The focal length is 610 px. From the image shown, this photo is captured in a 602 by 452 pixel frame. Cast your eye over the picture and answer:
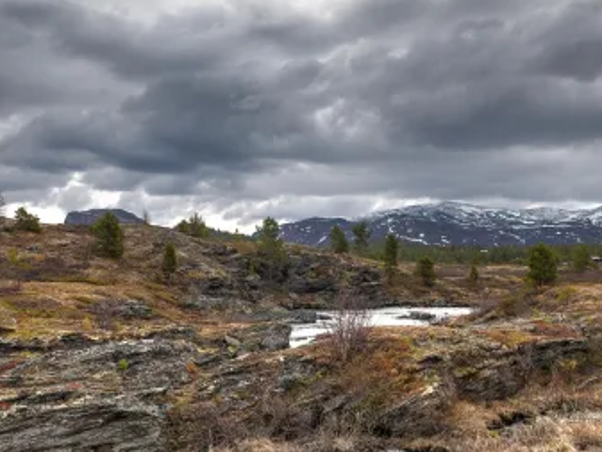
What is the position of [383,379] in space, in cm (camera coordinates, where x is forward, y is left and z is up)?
(2446, -325, -622)

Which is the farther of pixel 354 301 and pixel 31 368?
pixel 354 301

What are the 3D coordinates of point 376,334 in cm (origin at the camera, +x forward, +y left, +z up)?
(2821, -339, -509)

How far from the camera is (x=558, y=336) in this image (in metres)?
31.0

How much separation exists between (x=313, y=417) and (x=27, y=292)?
2461 inches

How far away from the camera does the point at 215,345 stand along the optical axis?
4308 cm

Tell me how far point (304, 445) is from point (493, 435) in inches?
255

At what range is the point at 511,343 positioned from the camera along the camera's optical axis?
29.0 m

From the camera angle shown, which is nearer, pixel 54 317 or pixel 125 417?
pixel 125 417

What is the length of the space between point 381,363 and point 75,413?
41.4 feet

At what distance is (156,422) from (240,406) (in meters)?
4.22

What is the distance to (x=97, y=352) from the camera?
2743 centimetres

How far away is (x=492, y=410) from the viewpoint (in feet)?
78.8

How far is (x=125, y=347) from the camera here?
93.8 ft

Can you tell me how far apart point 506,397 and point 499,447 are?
7.17 m

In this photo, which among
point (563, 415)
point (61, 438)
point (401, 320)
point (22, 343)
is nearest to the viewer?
point (61, 438)

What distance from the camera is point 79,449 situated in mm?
17441

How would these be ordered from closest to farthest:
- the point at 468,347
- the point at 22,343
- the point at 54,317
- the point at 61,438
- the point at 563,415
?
the point at 61,438, the point at 563,415, the point at 468,347, the point at 22,343, the point at 54,317

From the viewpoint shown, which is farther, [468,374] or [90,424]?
[468,374]

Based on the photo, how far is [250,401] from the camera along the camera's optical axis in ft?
76.4

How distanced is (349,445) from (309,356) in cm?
580

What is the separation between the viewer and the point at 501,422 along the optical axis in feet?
75.8

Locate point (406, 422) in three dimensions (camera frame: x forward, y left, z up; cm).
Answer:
(2234, -383, -726)
